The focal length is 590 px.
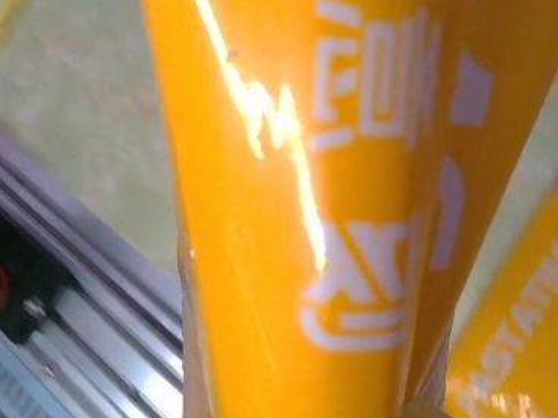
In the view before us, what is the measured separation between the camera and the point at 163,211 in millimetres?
458

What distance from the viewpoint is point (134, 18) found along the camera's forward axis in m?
0.505

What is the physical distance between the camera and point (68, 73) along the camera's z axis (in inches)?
20.34

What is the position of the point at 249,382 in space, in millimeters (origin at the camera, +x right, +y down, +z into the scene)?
(-3, 18, 60)

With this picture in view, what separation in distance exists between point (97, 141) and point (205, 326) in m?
0.455

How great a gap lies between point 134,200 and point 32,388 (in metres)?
0.168

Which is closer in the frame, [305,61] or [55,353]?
[305,61]

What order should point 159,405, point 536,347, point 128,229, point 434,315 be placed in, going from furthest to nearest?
1. point 128,229
2. point 159,405
3. point 536,347
4. point 434,315

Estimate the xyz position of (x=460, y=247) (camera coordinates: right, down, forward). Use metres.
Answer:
(0.023, 0.005, 0.074)

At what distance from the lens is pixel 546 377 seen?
12.92 inches

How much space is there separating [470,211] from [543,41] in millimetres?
22

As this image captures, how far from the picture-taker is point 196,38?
5.4 cm

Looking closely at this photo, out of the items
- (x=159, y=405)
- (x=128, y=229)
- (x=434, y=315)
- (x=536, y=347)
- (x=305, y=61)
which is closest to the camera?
(x=305, y=61)

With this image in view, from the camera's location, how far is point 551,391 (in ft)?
1.072

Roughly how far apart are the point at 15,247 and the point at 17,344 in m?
0.078

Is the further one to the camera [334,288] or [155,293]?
[155,293]

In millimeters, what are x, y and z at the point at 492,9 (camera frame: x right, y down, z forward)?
(24, -22, 65)

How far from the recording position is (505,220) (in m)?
0.375

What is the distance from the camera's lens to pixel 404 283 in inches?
2.25

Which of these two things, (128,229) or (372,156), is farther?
(128,229)

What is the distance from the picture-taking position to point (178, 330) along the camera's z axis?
0.439 meters

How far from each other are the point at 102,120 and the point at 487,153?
462 mm

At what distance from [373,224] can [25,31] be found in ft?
1.872
